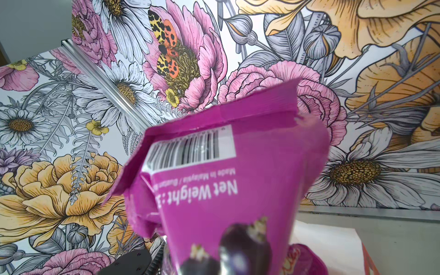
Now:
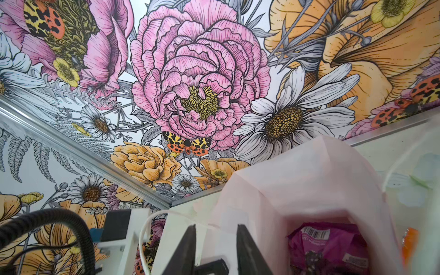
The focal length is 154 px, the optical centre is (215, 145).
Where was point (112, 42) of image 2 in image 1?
[207, 84]
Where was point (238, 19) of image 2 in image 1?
[320, 80]
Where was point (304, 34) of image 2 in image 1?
[399, 100]
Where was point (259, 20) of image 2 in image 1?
[344, 83]
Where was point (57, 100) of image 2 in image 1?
[161, 112]
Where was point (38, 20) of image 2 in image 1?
[164, 66]
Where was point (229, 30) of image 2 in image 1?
[309, 87]
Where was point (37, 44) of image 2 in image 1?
[159, 79]
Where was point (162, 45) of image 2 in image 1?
[244, 91]
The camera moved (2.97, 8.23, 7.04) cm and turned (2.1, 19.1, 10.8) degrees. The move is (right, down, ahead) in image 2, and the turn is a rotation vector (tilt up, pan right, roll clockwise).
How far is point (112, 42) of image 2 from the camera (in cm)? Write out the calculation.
Match in image 1: (207, 84)
Lens distortion: small, but non-square pixels can throw off triangulation
Depth by eye ≈ 33.0 cm
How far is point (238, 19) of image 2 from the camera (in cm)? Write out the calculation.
Match in image 1: (320, 80)
Lens distortion: small, but non-square pixels can throw off triangulation
Depth by eye ≈ 28.1 cm
